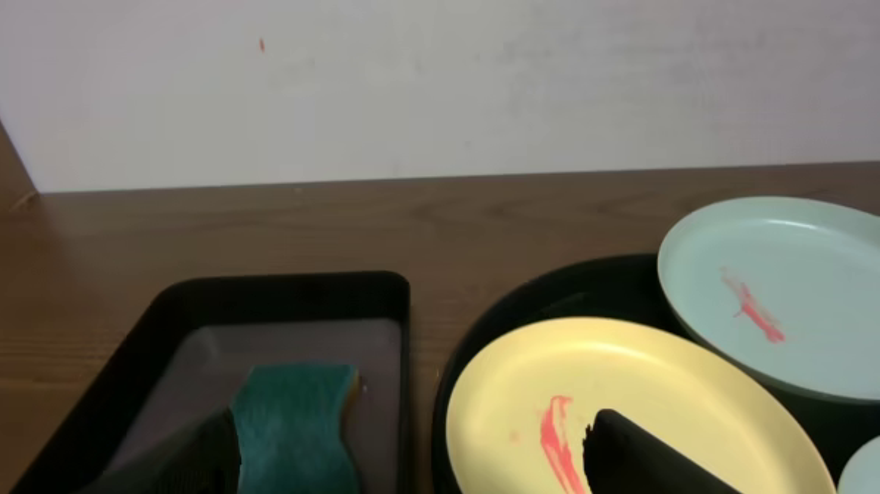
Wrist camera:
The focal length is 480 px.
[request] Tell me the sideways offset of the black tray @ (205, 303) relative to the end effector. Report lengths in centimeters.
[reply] Left 16.0 cm
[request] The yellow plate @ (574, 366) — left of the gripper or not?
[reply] No
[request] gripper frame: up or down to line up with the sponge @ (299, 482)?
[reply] Down
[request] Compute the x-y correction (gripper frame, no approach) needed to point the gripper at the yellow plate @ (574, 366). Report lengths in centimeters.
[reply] Right 10.6 cm / down 12.5 cm
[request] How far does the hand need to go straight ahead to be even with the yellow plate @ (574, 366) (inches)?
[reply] ~7.1 in
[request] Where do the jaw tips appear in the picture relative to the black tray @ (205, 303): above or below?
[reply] Below
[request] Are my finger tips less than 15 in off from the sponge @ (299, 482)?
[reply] Yes
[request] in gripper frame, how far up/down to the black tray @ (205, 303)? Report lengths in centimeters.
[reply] Down 11.6 cm
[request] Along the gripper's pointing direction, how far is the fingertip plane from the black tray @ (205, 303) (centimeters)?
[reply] ~24.7 cm
